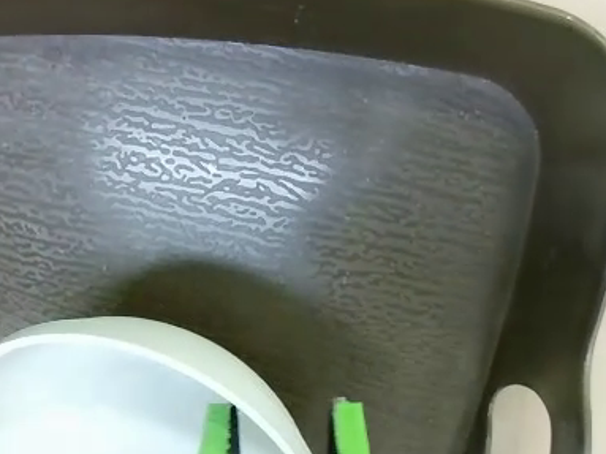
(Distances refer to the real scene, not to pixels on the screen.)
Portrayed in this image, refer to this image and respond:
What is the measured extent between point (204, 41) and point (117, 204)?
2.09 inches

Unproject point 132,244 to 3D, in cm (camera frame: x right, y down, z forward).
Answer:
(-5.0, 0.5, 16.5)

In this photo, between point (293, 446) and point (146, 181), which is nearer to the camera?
point (293, 446)

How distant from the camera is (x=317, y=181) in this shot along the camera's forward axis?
156 mm

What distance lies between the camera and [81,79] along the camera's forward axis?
0.503ft

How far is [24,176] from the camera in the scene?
6.40 inches

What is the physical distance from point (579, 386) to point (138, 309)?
0.429 ft

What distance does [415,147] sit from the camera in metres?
0.15

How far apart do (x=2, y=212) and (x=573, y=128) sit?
17.0 cm

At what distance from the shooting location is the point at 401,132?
6.02 inches

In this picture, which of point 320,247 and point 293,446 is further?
point 320,247

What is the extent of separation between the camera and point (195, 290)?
6.58 inches

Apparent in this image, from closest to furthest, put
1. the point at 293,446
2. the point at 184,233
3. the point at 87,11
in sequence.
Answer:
the point at 293,446
the point at 87,11
the point at 184,233

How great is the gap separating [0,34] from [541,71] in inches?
6.05

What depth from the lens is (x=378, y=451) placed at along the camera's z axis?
176 mm

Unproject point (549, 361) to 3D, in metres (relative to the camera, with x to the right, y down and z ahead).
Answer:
(0.069, 0.036, 0.147)

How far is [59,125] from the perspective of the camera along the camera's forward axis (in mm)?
157

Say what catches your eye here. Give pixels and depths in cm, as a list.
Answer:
- white bowl (64,442): 15.9 cm
